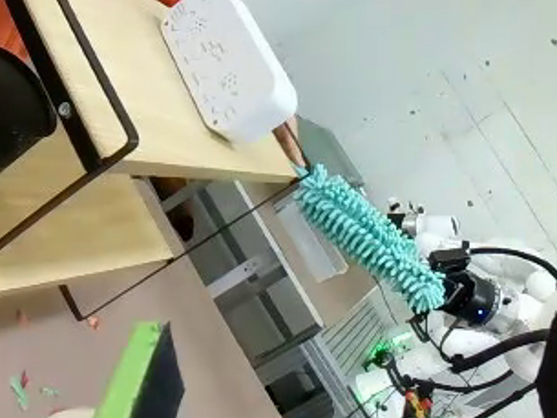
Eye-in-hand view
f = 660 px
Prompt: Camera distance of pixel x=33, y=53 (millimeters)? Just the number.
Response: 356

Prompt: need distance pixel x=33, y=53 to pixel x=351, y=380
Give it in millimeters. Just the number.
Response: 1873

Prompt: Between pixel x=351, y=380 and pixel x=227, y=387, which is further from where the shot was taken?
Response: pixel x=351, y=380

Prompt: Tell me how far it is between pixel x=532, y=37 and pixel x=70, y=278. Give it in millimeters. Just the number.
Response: 3238

